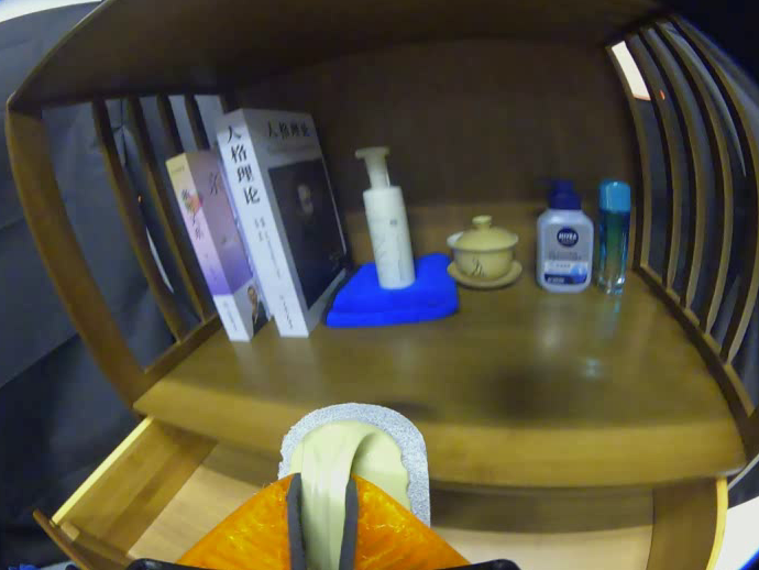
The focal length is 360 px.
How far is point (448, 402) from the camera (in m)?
0.248
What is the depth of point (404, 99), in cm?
34.6
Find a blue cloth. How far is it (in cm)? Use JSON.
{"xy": [369, 306], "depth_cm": 36.7}
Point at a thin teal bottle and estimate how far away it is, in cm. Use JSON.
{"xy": [613, 237], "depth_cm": 27.4}
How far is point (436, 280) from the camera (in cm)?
38.0
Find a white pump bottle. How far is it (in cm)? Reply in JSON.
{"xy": [383, 201], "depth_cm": 35.1}
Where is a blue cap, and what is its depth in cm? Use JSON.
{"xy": [613, 187], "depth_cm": 24.2}
